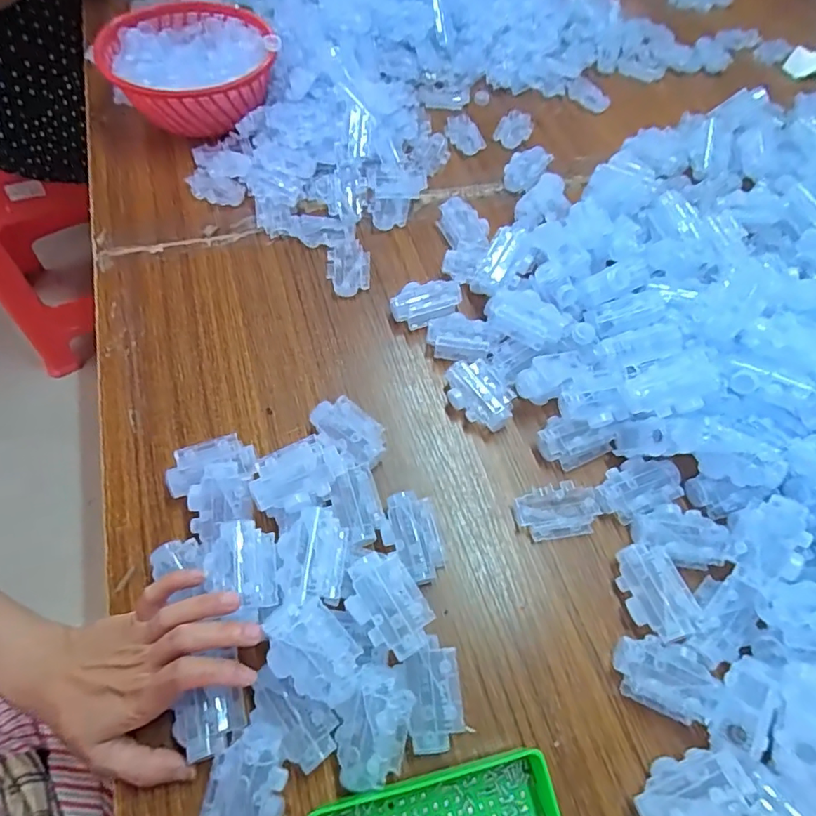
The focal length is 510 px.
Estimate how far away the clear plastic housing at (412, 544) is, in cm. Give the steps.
Edges: (399, 492), (424, 584)
Physical span ≈ 7.7 cm
Span in the image = √((424 − 399)² + (584 − 492)²) = 95 px
Distance from the camera = focal length × physical span ÷ span in the image = 510 × 7.7 ÷ 95 = 41.3 cm
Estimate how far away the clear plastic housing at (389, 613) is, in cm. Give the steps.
Edges: (355, 560), (418, 650)
Physical span ≈ 7.5 cm
Span in the image = √((418 − 355)² + (650 − 560)²) = 110 px
Distance from the camera = focal length × physical span ÷ span in the image = 510 × 7.5 ÷ 110 = 34.8 cm
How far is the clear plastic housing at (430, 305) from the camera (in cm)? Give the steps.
Edges: (392, 317), (458, 283)
Physical span ≈ 7.5 cm
Span in the image = √((458 − 392)² + (317 − 283)²) = 74 px
Distance from the camera = focal length × physical span ÷ span in the image = 510 × 7.5 ÷ 74 = 51.7 cm
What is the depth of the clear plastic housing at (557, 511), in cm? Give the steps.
Edges: (515, 522), (598, 502)
Physical span ≈ 7.3 cm
Span in the image = √((598 − 515)² + (522 − 502)²) = 85 px
Distance from the camera = focal length × physical span ÷ span in the image = 510 × 7.3 ÷ 85 = 43.8 cm
